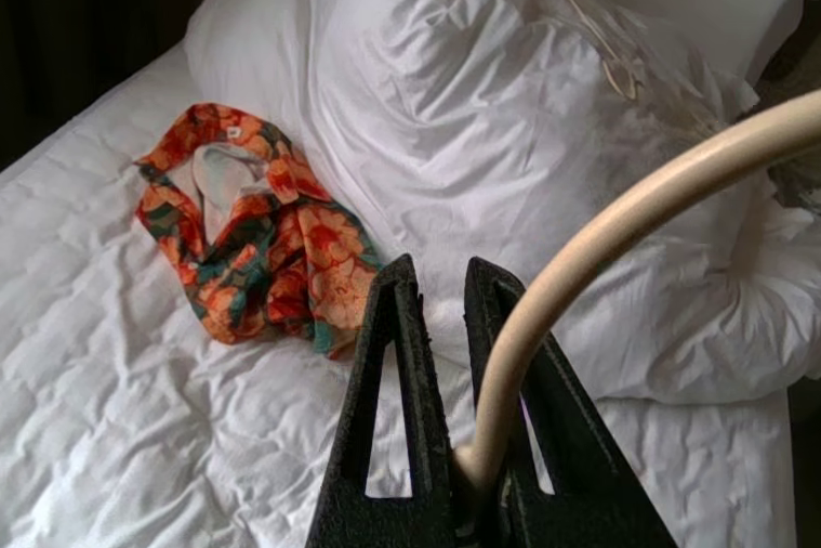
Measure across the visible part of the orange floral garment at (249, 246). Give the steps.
Actual size ≈ 22.4 cm
Edges: (189, 299), (320, 186)
Size in the image = √((320 - 189)² + (299 - 186)²) = 173 px
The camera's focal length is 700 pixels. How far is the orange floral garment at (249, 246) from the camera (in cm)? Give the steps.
Distance from the camera = focal length · actual size / size in the image = 700 · 22.4 / 173 = 90.6 cm
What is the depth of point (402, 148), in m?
0.874
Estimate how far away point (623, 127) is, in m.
0.851
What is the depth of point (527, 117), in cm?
82.4
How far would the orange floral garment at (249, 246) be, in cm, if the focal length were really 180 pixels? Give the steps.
Distance from the camera = focal length · actual size / size in the image = 180 · 22.4 / 173 = 23.3 cm
